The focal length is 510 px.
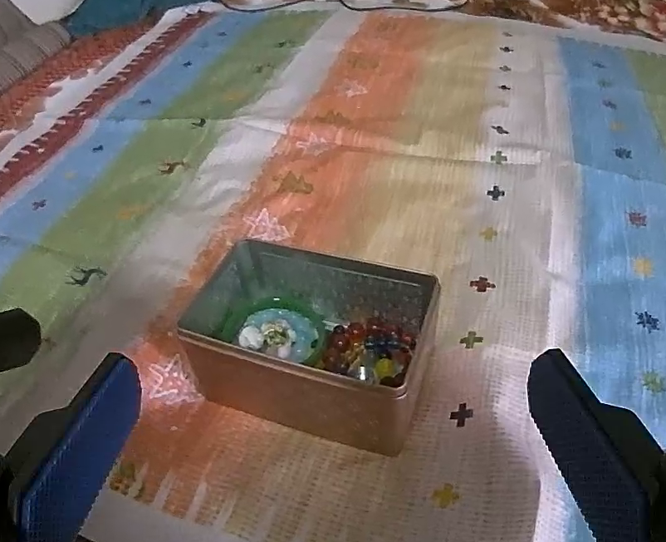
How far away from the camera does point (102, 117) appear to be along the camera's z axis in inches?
24.41

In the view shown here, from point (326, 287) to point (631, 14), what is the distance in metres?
0.834

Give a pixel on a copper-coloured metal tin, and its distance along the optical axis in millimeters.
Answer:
(303,399), 282 millimeters

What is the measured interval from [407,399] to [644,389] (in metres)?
0.178

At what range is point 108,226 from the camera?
45.6 centimetres

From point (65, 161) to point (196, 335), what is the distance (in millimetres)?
400

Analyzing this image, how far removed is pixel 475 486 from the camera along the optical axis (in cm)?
26.4

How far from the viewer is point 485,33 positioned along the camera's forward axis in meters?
0.706

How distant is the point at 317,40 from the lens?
0.719 meters

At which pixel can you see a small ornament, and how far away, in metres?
(279,329), 0.368 metres

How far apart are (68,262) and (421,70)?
0.489 metres

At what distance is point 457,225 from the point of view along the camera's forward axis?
1.417 ft

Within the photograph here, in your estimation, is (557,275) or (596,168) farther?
(596,168)

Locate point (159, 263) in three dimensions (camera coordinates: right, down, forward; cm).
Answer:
(-14.7, -0.5, 41.5)

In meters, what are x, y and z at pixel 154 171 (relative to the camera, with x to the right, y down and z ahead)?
(-0.191, -0.104, 0.518)

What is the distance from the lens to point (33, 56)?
2.540ft

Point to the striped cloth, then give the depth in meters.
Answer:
(594,195), 0.432 meters

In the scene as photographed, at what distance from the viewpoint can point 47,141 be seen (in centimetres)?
59.2

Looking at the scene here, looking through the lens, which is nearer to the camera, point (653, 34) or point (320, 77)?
point (320, 77)

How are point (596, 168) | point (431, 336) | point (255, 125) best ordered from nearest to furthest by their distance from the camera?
point (431, 336)
point (596, 168)
point (255, 125)
